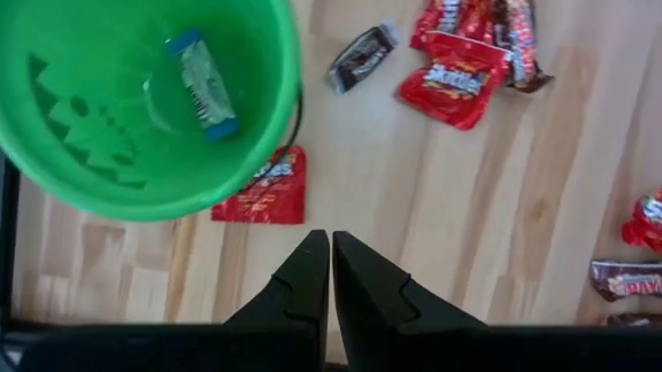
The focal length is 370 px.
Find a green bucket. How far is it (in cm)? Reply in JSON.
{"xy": [99, 133], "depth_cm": 25.8}
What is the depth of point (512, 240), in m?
0.350
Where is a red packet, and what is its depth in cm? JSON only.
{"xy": [448, 87], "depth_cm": 31.3}
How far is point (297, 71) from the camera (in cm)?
19.3
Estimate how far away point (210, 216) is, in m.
0.332
